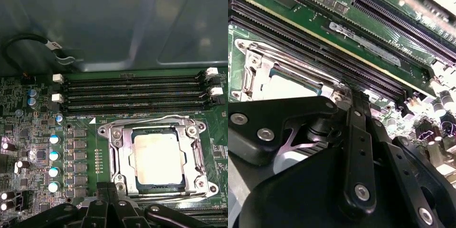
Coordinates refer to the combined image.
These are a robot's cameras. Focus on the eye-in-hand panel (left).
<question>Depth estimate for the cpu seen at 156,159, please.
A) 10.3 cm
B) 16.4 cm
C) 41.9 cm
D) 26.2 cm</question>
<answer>B)</answer>
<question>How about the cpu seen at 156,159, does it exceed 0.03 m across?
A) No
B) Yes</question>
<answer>B)</answer>
